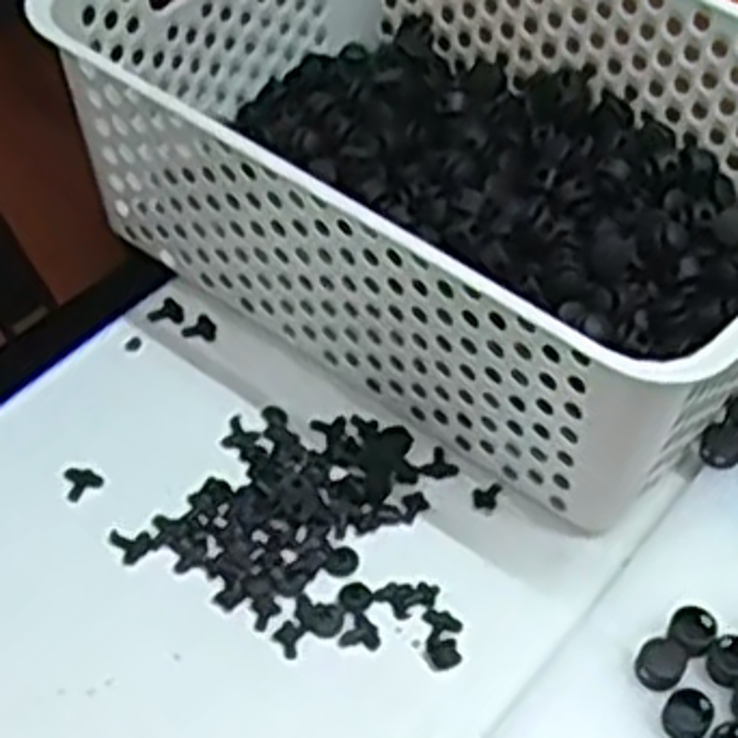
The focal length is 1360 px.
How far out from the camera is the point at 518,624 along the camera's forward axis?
0.487m

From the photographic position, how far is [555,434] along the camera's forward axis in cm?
48.3

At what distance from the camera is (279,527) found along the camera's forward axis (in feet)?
1.690

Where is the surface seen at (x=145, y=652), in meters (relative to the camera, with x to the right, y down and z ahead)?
(-0.079, 0.100, 0.480)

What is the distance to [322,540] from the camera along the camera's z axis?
20.16 inches

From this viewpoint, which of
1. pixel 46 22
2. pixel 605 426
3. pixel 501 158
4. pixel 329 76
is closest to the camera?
pixel 605 426

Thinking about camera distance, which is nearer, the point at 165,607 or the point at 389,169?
the point at 165,607

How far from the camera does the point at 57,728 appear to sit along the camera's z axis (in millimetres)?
459

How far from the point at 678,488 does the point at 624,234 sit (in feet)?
0.367

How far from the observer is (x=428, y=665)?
0.480 metres

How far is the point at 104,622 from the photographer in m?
0.488

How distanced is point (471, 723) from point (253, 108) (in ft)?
1.084

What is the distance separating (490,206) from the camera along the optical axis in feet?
1.883

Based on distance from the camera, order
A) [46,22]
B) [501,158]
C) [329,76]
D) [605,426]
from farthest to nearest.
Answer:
1. [329,76]
2. [501,158]
3. [46,22]
4. [605,426]

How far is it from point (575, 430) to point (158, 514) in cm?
16.2

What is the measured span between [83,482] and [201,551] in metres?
0.056

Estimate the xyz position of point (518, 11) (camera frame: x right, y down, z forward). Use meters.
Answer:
(0.069, -0.163, 0.634)

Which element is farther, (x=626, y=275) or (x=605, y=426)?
(x=626, y=275)

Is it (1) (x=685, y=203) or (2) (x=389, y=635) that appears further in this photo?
(1) (x=685, y=203)

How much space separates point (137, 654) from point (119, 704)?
0.065 ft

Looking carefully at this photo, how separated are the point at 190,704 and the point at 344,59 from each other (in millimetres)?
347

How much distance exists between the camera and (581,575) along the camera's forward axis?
503 mm

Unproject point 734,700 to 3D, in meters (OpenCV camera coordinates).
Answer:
(0.126, 0.114, 0.456)
